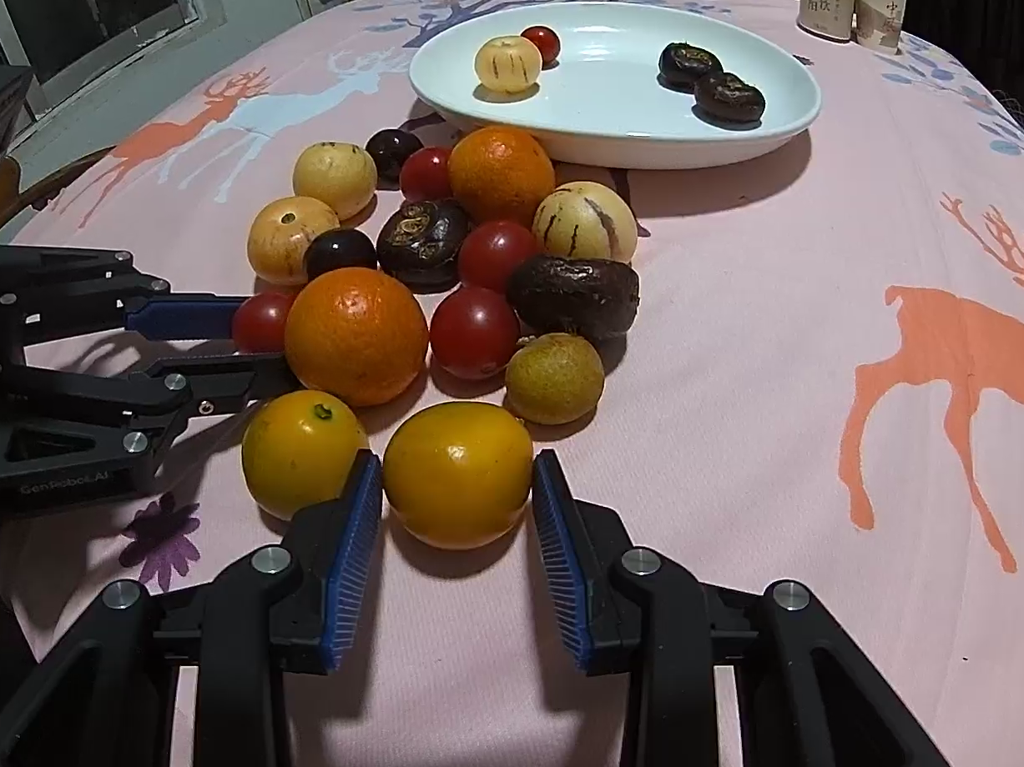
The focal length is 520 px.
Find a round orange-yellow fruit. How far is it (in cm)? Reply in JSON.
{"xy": [355, 336], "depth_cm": 14.2}
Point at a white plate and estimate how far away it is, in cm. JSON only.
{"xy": [601, 107], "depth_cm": 27.7}
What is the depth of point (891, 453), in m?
0.12
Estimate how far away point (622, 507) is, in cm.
13.3
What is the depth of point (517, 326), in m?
0.16
